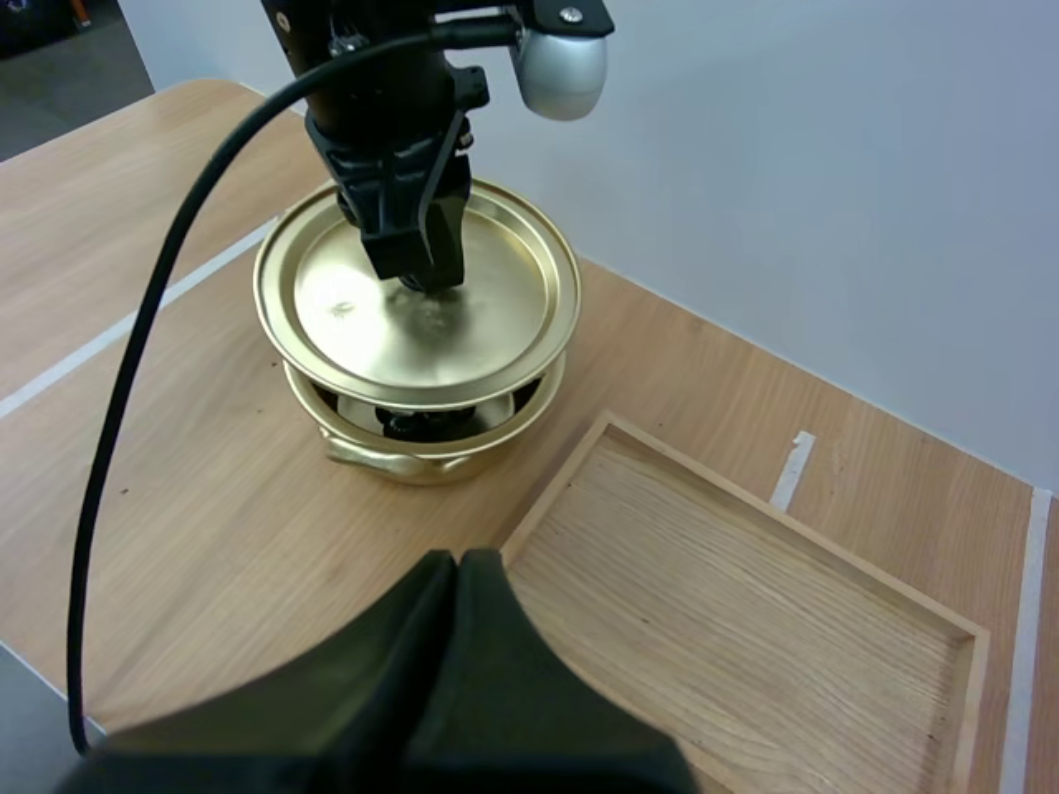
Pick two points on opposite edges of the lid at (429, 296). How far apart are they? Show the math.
Real size ≈ 16.7 cm
Opposite edges: (257, 302), (579, 291)
Size in pixels = sqrt((579 - 257)^2 + (302 - 291)^2) = 322 px
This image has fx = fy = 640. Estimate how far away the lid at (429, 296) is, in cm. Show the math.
Depth = focal length * real size / size in pixels = 640 * 16.7 / 322 = 33.2 cm
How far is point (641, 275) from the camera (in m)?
0.531
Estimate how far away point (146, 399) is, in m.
0.418
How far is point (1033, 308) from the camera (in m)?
0.382
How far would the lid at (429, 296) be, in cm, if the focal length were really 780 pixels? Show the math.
Depth = focal length * real size / size in pixels = 780 * 16.7 / 322 = 40.5 cm
